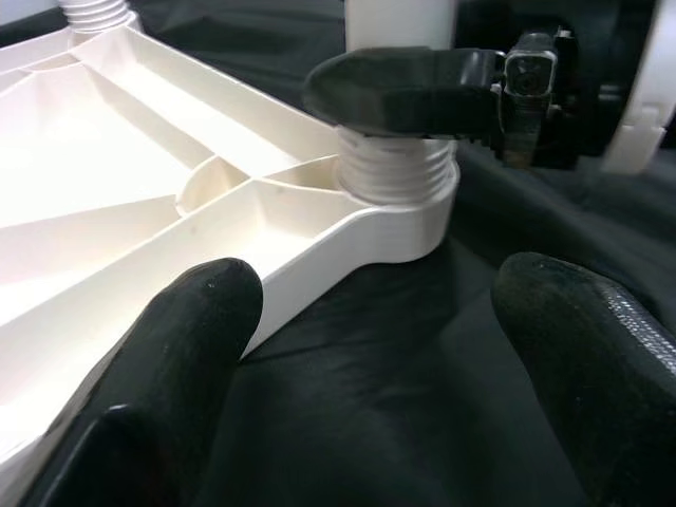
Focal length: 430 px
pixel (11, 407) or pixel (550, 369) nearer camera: pixel (550, 369)
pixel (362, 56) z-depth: 11.8 cm
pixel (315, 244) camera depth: 14.7 cm
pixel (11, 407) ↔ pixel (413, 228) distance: 14.9 cm
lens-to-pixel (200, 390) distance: 6.8 cm
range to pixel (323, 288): 16.8 cm
